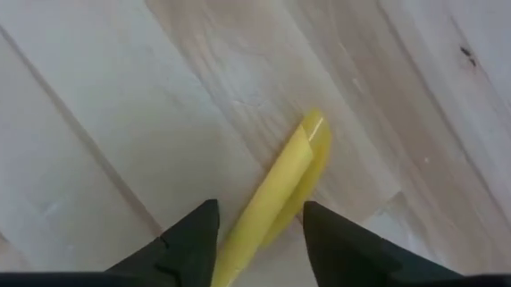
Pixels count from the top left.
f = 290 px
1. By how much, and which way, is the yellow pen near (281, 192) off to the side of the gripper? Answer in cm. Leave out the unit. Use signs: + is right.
0.6
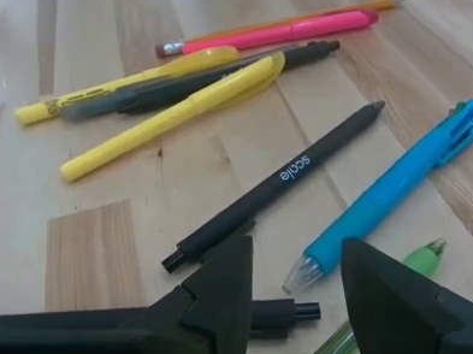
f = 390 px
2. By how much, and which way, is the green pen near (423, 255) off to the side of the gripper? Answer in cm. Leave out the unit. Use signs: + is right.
5.3
